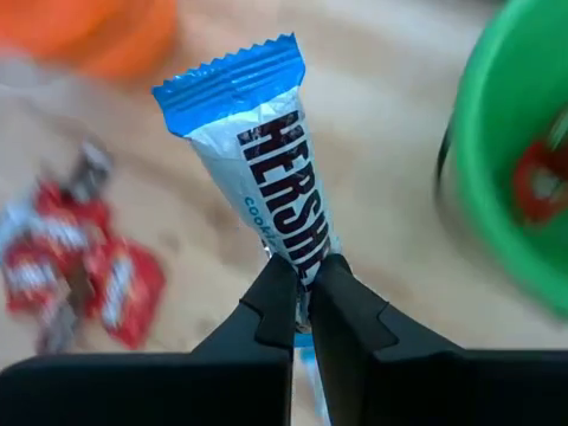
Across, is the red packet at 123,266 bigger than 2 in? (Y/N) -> Y
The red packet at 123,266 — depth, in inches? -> 12.8 in.
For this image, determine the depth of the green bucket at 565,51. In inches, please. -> It's roughly 8.1 in from the lens.
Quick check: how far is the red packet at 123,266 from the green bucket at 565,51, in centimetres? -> Approximately 33.6 cm.
